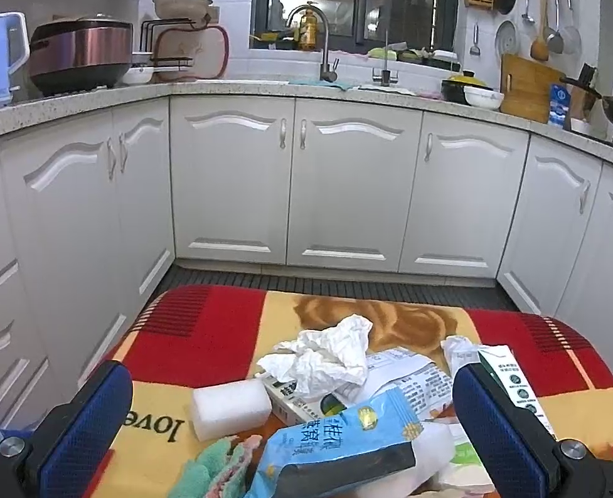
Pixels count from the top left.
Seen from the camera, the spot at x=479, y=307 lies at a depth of 143 centimeters.
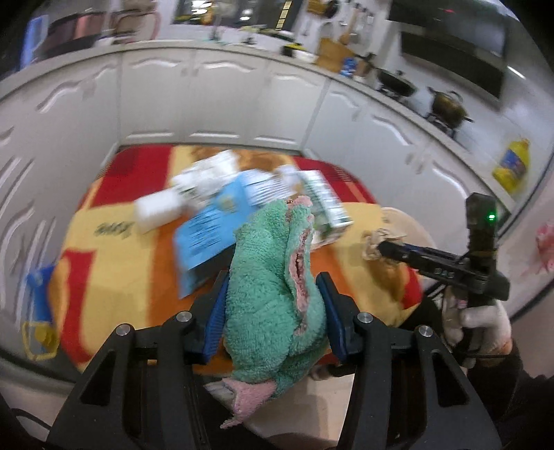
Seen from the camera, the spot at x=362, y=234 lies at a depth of 36 centimeters.
